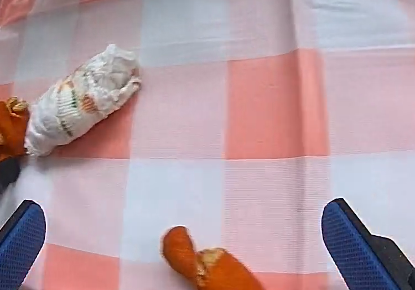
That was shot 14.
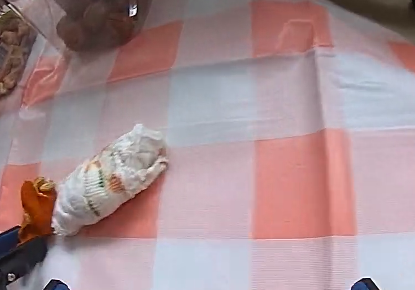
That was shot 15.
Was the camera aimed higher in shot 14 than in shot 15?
No.
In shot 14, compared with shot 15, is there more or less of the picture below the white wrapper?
More.
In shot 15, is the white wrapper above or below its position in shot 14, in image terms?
Below.
